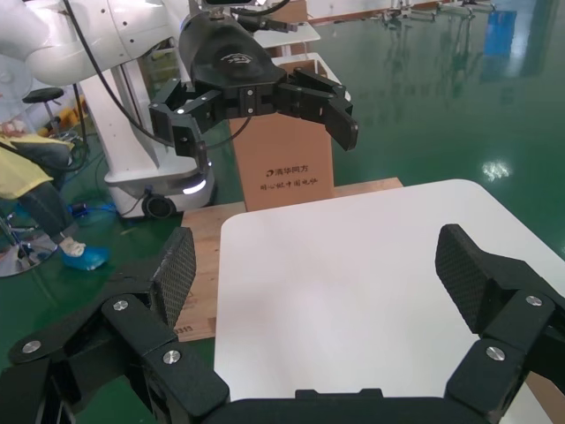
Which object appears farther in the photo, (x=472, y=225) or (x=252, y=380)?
(x=472, y=225)

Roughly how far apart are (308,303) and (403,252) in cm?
21.0

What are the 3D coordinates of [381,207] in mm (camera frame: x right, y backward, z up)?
(210, -810, 10)

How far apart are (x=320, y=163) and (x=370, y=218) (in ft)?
2.566

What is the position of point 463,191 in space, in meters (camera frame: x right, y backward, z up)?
(0.399, -0.831, 0.045)

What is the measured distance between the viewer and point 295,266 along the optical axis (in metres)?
0.675

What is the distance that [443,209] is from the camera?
2.567ft

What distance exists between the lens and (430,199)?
2.691 ft

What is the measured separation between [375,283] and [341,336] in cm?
12.3

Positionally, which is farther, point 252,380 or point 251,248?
point 251,248

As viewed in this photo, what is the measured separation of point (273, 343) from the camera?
0.545 m

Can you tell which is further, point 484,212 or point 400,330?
point 484,212

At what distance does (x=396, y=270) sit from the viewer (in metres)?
0.650

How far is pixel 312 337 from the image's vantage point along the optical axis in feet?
1.799

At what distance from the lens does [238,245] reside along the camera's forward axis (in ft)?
2.399

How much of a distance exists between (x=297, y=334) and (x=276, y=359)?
49mm

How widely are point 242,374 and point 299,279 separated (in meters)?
0.192

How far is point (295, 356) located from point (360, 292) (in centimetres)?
15.6

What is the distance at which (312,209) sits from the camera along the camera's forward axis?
0.819 meters

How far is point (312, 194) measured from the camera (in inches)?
63.34

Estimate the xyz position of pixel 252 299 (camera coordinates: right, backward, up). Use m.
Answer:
(-0.047, -0.615, -0.140)
